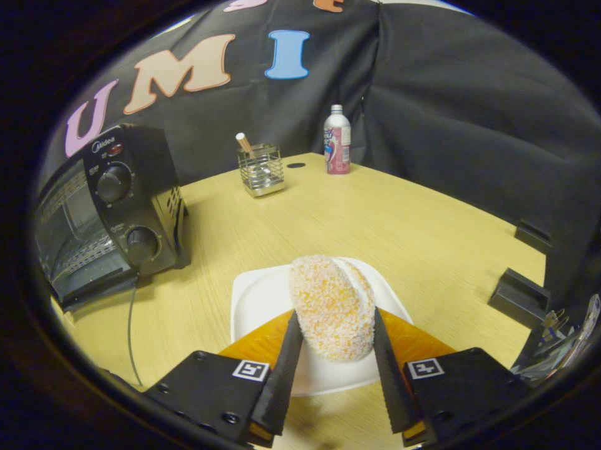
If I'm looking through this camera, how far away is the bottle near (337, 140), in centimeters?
Maybe 43.3 cm.

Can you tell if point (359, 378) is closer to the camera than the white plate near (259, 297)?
Yes

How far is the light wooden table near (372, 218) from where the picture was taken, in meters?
It's roughly 0.284 m from the lens.

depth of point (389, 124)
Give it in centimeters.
That's 69.7 cm.

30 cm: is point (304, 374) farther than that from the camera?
No

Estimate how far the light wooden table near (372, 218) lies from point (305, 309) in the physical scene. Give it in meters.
Close to 0.204 m.

